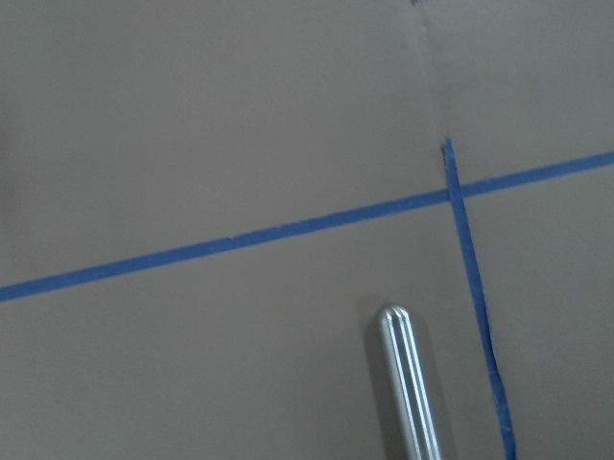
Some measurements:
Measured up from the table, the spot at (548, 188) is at 0.0in.
